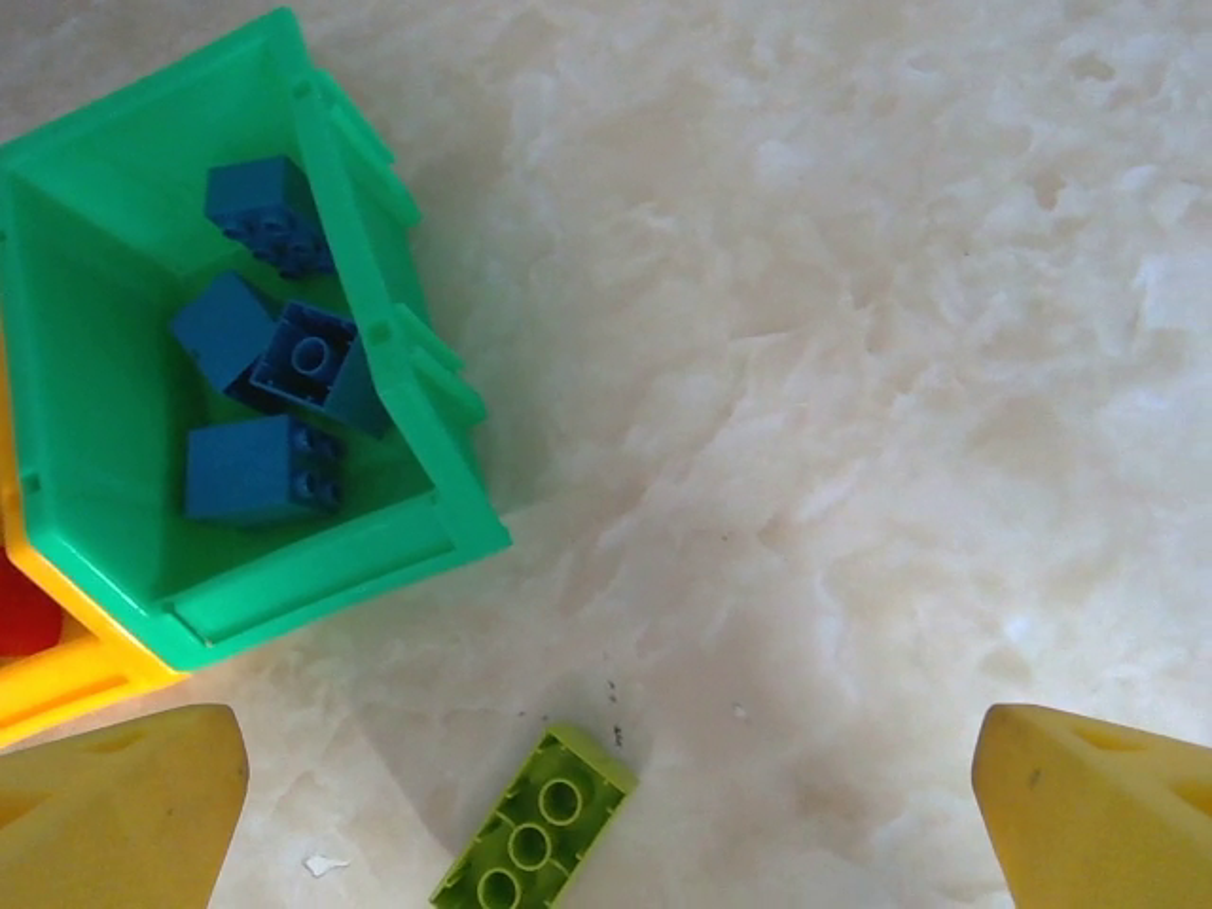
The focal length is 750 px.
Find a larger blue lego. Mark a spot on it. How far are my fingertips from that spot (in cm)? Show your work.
Where the fingertips would meet: at (611, 744), depth ≈ 9.3 cm
Larger blue lego: at (224, 330), depth ≈ 26.6 cm
Forward = object depth − fingertip depth = 26.6 − 9.3 = 17.3 cm
Right of the fingertips ≈ -13.8 cm
Down from the fingertips ≈ -8.3 cm
Distance = √(forward² + right² + down²) = √(17.3² + (-13.8)² + (-8.3)²) = 23.6 cm
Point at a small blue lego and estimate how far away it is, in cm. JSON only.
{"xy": [258, 472], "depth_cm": 24.9}
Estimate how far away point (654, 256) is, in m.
0.277
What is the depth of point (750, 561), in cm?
24.6
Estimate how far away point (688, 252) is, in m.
0.274
